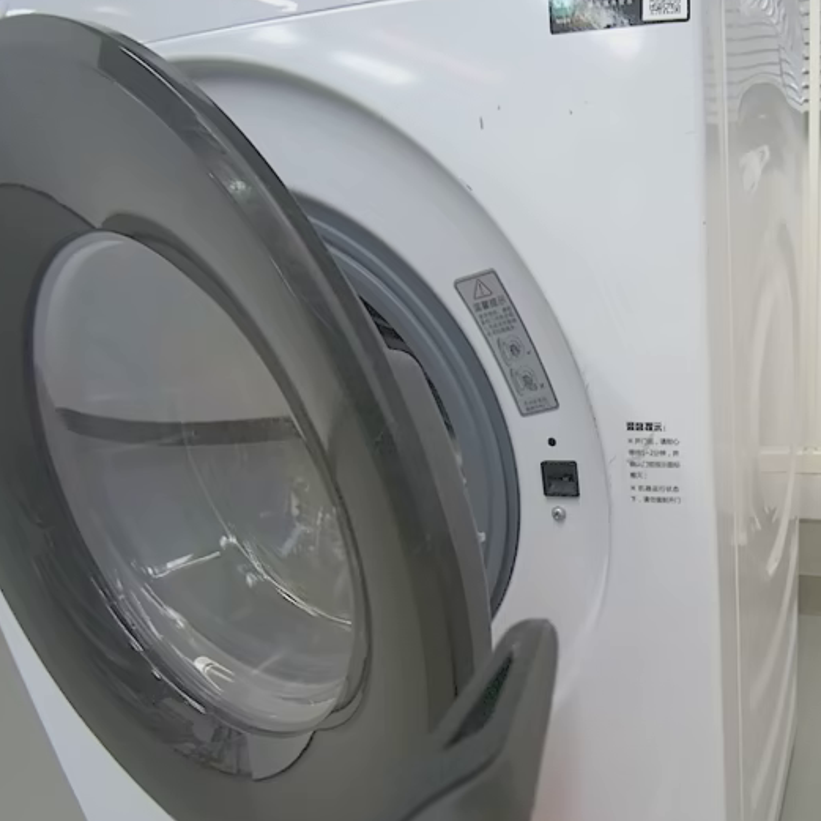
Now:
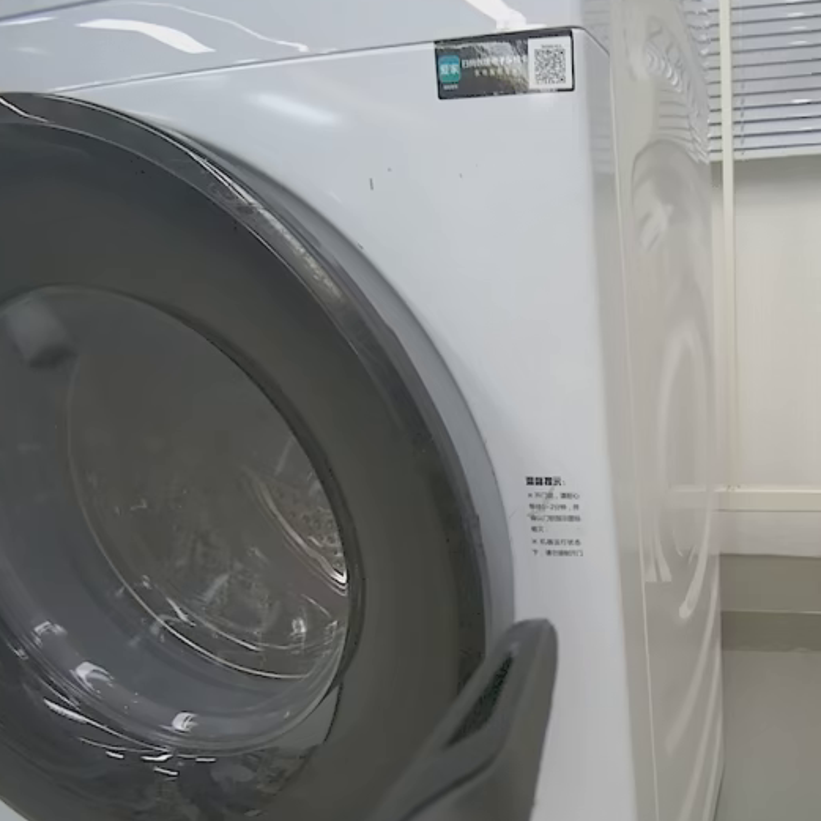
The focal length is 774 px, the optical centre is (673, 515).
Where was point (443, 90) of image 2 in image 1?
[555, 24]
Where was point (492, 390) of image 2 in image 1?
[594, 336]
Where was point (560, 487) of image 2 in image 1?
[660, 433]
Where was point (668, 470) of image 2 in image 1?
[760, 424]
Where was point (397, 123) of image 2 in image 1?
[505, 62]
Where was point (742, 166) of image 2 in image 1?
out of view
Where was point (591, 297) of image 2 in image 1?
[698, 239]
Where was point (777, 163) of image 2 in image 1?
out of view
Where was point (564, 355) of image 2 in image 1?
[668, 300]
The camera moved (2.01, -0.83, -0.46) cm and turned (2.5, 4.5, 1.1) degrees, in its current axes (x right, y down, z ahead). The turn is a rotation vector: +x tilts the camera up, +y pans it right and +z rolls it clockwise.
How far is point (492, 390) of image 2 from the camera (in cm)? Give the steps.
In image 1: (594, 336)
Lens distortion: small
Without the rotation = (594, 336) rotated by (-2.5, -4.5, -1.1) degrees = (530, 372)
Shift in x = 530 - 492 = 38 px
Pixels from centre = 530 - 673 = -143 px
Depth = (focal length * move right - pixels from centre * move ahead) / shift = (774 * 2.01 - (-143) * (-0.46)) / 38 = (1555.74 - 65.78) / 38 = 1489.96 / 38 = 39.2 cm
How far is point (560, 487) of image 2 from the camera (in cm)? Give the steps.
In image 1: (660, 433)
Lens distortion: small
Without the rotation = (660, 433) rotated by (-2.5, -4.5, -1.1) degrees = (598, 468)
Shift in x = 598 - 560 = 38 px
Pixels from centre = 598 - 673 = -75 px
Depth = (focal length * move right - pixels from centre * move ahead) / shift = (774 * 2.01 - (-75) * (-0.46)) / 38 = (1555.74 - 34.5) / 38 = 1521.24 / 38 = 40.0 cm
